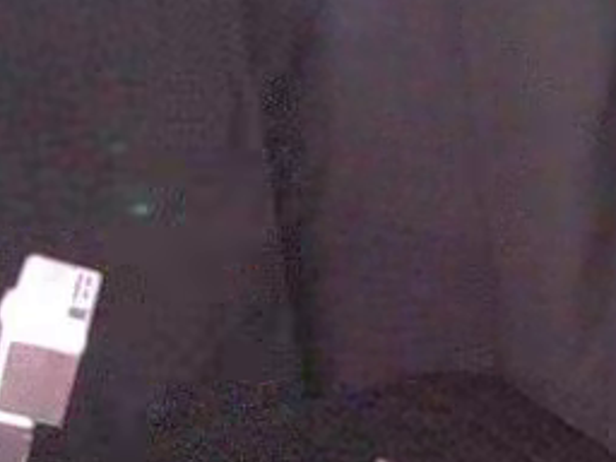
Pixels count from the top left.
**From where this photo was taken, how far away is the spot at <78, 34>?
A. 783 centimeters B. 74 centimeters C. 163 centimeters D. 357 centimeters**
B

**How far does the spot at <27, 135> lie from the point of view of this shot?
A. 17 centimeters B. 35 centimeters C. 75 centimeters**
C

**What's the z-distance of the spot at <169, 422> from the camera?
A. 350 centimeters B. 82 centimeters C. 170 centimeters**
B

**So how far away from us is the spot at <434, 80> in this picture?
A. 79 centimeters B. 169 centimeters**
A

